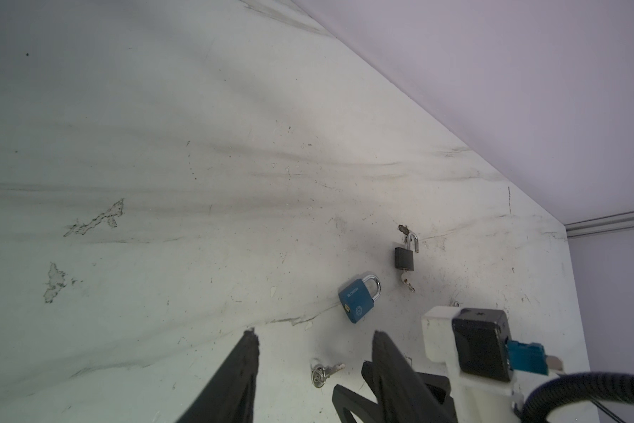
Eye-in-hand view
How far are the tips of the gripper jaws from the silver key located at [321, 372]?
Distance is 8.1 inches.
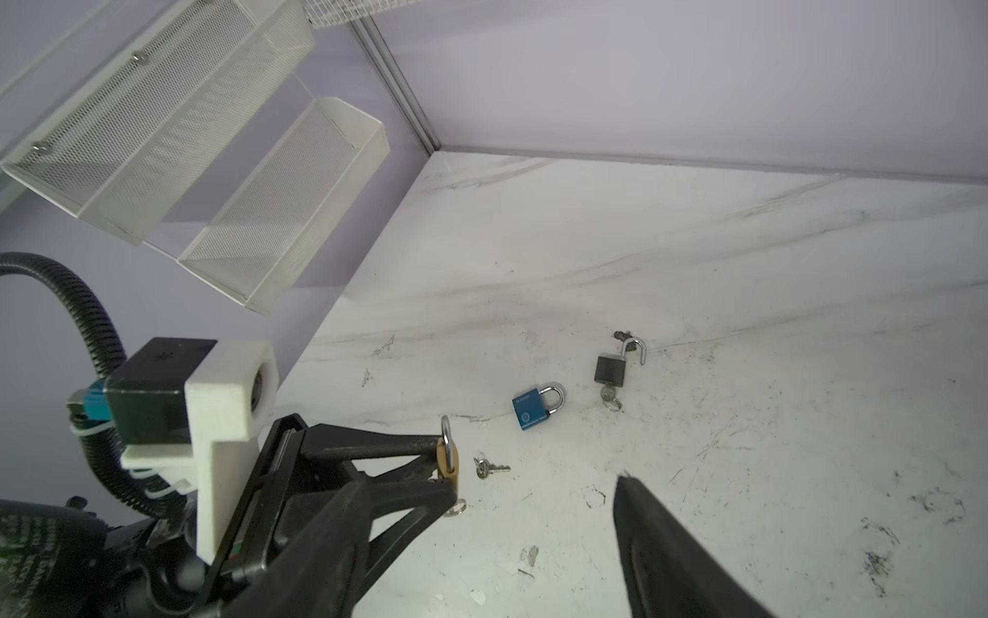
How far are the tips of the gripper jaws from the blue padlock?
Distance is 13.2 inches.
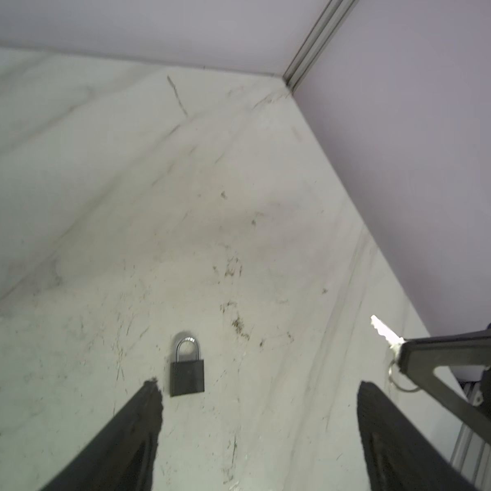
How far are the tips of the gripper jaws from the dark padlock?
Distance is 7.9 inches.
